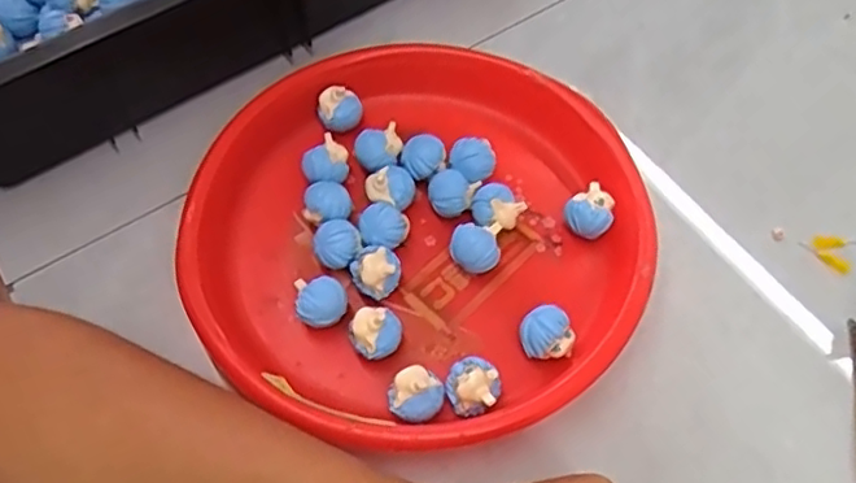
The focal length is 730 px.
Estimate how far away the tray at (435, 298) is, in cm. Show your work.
Opposite edges: (175, 247), (658, 247)
Actual span ≈ 27.7 cm
Apparent span = 658 - 175 = 483 px
Distance = focal length × actual span / apparent span = 730 × 27.7 / 483 = 41.9 cm
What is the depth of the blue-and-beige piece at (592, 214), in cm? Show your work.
Opposite edges: (571, 231), (610, 195)
Actual span ≈ 3.1 cm
Apparent span = √((610 - 571)² + (231 - 195)²) = 53 px
Distance = focal length × actual span / apparent span = 730 × 3.1 / 53 = 42.7 cm
